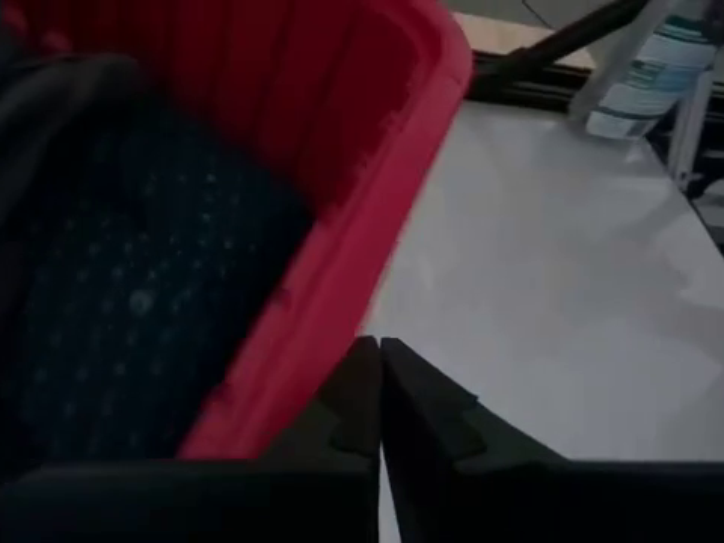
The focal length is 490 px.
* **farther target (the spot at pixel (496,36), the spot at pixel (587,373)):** spot at pixel (496,36)
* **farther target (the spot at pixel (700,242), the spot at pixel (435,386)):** spot at pixel (700,242)
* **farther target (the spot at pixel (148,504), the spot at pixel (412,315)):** spot at pixel (412,315)
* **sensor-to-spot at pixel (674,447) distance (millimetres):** 382
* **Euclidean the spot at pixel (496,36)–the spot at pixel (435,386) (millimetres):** 684
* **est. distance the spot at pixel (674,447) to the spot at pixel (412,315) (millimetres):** 227
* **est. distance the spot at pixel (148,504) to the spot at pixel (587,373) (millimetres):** 420
